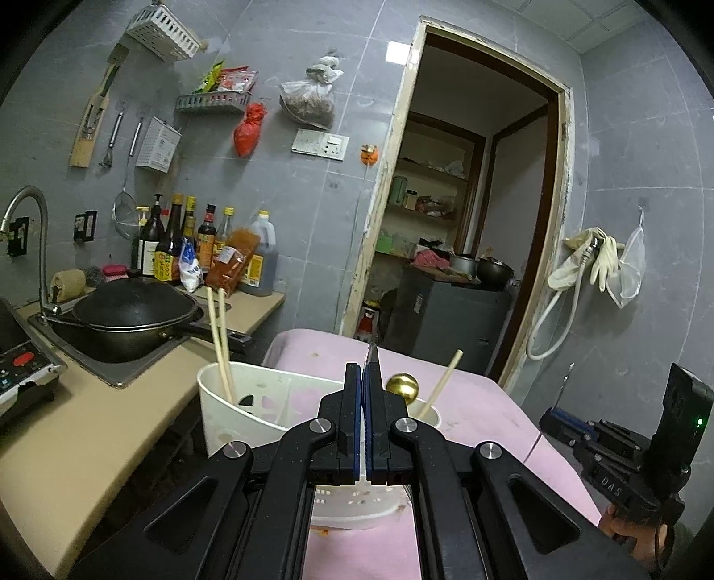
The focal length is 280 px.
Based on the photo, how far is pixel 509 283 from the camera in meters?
1.333

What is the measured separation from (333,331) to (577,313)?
37.01 inches

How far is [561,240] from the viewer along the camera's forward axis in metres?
0.858

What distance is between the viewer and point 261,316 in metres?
0.652

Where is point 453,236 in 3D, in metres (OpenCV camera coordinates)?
(0.790, -0.537, 2.145)

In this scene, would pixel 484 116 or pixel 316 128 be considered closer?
pixel 316 128

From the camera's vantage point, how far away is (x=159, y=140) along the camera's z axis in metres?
0.554

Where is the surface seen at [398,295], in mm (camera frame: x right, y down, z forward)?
(253, -39, 1737)

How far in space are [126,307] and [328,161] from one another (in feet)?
2.296

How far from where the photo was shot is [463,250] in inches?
80.33

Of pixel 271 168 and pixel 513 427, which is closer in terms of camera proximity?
pixel 513 427

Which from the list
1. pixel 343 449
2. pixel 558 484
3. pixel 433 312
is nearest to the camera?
pixel 343 449

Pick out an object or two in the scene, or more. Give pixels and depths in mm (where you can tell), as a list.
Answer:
- black wok (134, 317): 369 mm
- pink-clothed worktop (482, 411): 441 mm
- gold spoon (402, 387)

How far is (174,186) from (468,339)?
151.0 centimetres

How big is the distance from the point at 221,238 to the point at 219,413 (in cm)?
78.4

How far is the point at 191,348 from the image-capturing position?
412 millimetres

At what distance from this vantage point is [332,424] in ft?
0.263

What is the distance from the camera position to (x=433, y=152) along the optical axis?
1992mm
